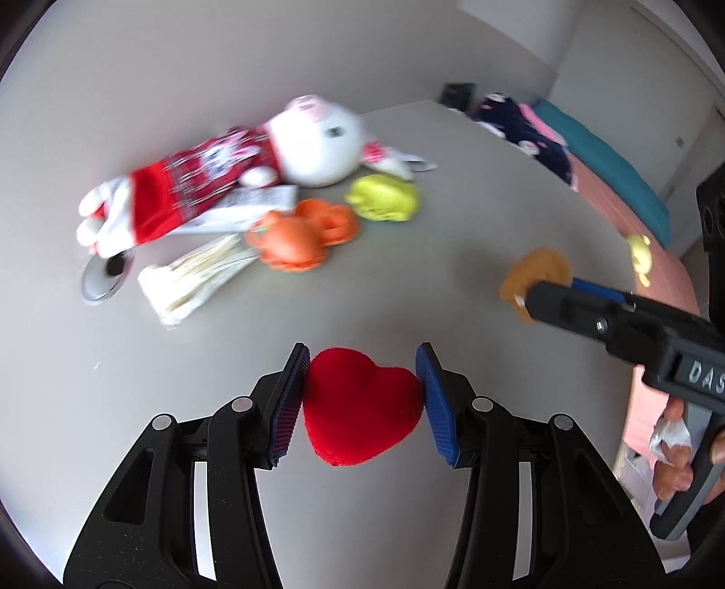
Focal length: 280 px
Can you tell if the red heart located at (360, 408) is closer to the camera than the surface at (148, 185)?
yep

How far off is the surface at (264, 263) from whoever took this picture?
201 mm

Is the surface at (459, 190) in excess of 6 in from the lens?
yep

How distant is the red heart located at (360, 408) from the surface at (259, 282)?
131 mm

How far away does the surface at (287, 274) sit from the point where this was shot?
199 mm

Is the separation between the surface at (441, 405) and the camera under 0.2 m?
yep

